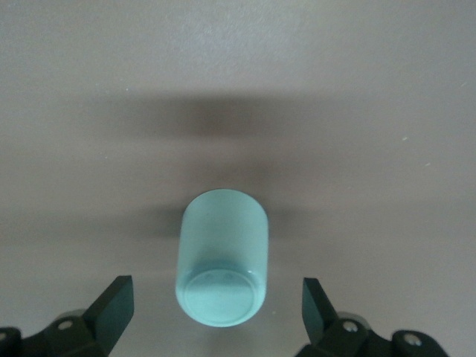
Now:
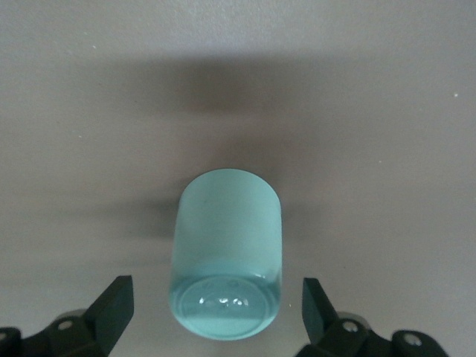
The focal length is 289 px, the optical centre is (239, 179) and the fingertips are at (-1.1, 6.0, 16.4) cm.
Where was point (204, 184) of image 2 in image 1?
[205, 201]
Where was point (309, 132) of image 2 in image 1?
[296, 158]
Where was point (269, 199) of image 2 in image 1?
[260, 213]
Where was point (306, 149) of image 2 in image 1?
[293, 172]
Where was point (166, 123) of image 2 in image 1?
[174, 150]
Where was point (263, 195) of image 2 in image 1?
[255, 210]
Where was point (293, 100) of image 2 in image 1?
[283, 132]
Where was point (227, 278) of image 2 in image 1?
[224, 272]
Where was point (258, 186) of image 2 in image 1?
[251, 203]
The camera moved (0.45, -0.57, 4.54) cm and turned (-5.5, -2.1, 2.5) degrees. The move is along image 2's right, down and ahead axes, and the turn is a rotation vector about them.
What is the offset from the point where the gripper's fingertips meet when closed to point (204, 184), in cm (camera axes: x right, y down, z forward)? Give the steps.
In image 1: (205, 201)
Lens distortion: small
With the camera's turn undone = (205, 201) rotated by (5.5, 2.1, -2.5) degrees = (216, 174)
Shift in x = 216 − 204 = 12 px
Pixels from centre = 216 − 239 = -23 px
Depth = (focal length × move right − pixels from centre × move ahead) / shift = (289 × 0.45 − (-23) × 4.54) / 12 = (130.05 − (-104.42)) / 12 = 234.47 / 12 = 19.5 cm
Right of the camera = (x − centre x) × depth / focal length = (204 − 239) × 19.5 / 289 = -2.4 cm
Down from the camera = (y − centre y) × depth / focal length = (184 − 179) × 19.5 / 289 = 0.3 cm
From the fingertips = (right, down, depth) − fingertips = (-2.4, 0.3, 19.5) − (-1.1, 6.0, 16.4) = (-1.3, -5.7, 3.1) cm
Between the fingers? no
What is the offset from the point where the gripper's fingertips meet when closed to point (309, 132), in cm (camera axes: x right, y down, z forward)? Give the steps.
In image 1: (296, 158)
Lens distortion: small
With the camera's turn undone = (296, 158) rotated by (5.5, 2.1, -2.5) degrees = (306, 127)
Shift in y = 127 − 132 = -5 px, too small to triangulate
Estimated depth ≈ 18.5 cm
Right of the camera = (x − centre x) × depth / focal length = (309 − 239) × 18.5 / 289 = 4.5 cm
Down from the camera = (y − centre y) × depth / focal length = (132 − 179) × 18.5 / 289 = -3.0 cm
From the fingertips = (right, down, depth) − fingertips = (4.5, -3.0, 18.5) − (-1.1, 6.0, 16.4) = (5.6, -9.0, 2.1) cm
Between the fingers? no
